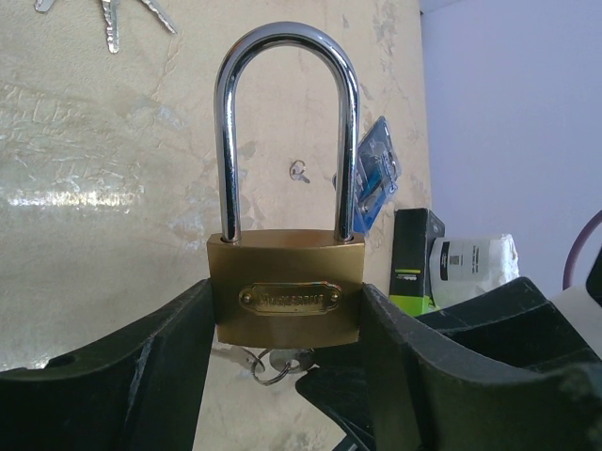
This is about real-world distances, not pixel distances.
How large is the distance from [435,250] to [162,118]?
17.52 inches

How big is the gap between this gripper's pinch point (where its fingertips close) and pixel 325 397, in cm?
4.9

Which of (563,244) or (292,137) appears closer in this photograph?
(292,137)

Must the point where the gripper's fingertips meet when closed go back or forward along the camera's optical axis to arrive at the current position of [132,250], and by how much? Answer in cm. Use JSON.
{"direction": "forward", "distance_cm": 8.4}

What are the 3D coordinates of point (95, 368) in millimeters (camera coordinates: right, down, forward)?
(-37, 25, 64)

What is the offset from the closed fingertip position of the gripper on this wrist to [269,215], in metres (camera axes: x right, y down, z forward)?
(-0.027, -0.036, 0.194)

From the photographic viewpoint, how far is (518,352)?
17.6 cm

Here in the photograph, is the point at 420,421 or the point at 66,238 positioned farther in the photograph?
the point at 66,238

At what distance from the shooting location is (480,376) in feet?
0.195

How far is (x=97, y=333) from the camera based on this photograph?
0.696 feet

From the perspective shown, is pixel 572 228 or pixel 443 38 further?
pixel 443 38

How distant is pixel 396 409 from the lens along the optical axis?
0.084m

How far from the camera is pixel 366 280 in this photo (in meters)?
0.501

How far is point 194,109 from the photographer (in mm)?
275

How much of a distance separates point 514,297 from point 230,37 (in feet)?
0.947

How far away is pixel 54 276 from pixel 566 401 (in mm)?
228

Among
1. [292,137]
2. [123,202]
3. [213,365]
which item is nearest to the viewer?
[123,202]

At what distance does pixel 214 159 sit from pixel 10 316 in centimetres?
16.5

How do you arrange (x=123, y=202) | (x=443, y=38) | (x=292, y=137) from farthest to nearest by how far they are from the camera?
(x=443, y=38), (x=292, y=137), (x=123, y=202)

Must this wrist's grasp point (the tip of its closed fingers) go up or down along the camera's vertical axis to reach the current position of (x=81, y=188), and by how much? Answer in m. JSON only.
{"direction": "up", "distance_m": 0.047}

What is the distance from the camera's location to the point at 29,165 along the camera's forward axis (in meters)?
0.188

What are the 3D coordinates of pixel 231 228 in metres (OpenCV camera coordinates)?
(-0.026, 0.000, 0.127)

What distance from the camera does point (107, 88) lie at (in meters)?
0.222

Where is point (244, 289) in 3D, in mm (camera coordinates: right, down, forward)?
(-22, 22, 129)

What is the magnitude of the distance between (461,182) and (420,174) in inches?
5.01

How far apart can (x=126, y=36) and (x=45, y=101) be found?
72mm

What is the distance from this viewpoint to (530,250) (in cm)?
71.4
